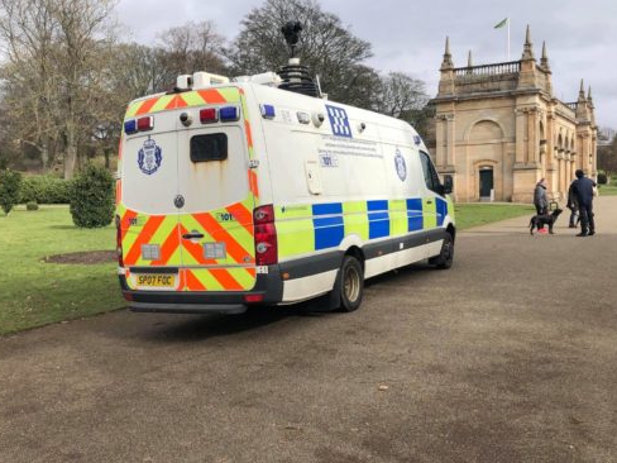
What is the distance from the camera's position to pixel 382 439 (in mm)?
3955

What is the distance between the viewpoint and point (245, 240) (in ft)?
21.0

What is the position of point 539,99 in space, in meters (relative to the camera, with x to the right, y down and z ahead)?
(16.78, -9.61, 44.79)

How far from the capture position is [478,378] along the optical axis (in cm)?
510

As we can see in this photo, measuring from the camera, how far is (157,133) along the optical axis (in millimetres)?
6898

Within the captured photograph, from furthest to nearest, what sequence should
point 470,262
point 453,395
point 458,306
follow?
point 470,262, point 458,306, point 453,395

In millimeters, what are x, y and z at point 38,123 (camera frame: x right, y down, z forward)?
(-18603, -7451, 42873)

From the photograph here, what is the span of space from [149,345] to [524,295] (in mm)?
5236

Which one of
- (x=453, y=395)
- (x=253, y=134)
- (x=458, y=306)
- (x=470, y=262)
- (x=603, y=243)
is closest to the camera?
(x=453, y=395)

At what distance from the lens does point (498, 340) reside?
6.28 m

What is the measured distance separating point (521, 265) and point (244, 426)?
8.98 metres

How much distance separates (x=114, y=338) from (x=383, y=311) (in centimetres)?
327

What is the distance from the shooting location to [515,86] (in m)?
44.9

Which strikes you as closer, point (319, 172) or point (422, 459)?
point (422, 459)

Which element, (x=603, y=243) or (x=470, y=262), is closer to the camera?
(x=470, y=262)

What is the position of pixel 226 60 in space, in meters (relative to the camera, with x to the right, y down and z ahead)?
(-7.13, -14.98, 54.19)

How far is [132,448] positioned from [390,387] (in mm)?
2040

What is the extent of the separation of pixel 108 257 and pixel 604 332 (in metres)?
10.4

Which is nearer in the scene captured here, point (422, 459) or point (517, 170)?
point (422, 459)

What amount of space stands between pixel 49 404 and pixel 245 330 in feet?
8.66

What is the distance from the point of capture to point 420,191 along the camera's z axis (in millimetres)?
10307

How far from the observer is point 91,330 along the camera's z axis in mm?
7425

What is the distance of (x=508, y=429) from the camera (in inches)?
160
